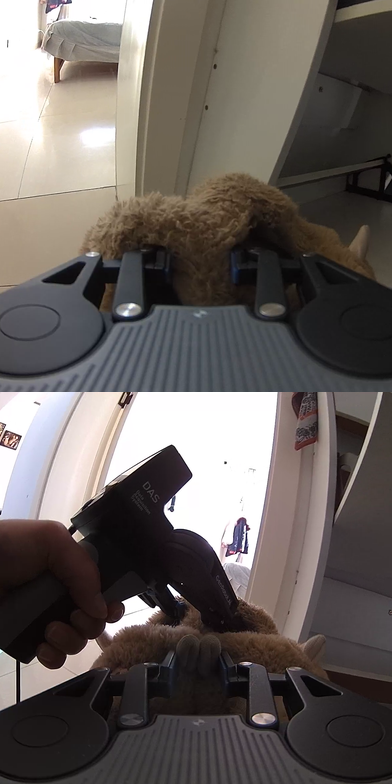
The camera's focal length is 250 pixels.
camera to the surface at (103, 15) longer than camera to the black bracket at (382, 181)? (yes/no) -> Yes
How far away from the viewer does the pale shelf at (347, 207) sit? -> Approximately 51 cm
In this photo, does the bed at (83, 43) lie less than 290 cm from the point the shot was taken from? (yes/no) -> Yes
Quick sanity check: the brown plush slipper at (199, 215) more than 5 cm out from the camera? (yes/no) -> Yes
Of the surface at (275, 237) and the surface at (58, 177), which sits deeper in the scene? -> The surface at (58, 177)
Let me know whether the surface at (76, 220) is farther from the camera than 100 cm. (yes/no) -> No
